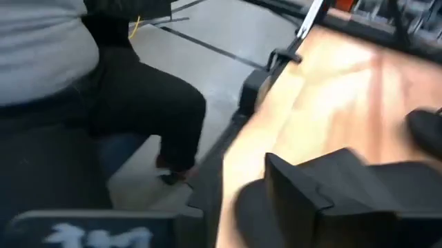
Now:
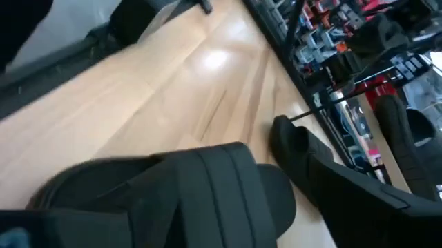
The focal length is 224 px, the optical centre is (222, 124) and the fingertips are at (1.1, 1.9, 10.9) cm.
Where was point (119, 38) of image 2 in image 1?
[245, 114]
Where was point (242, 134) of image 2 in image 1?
[368, 146]
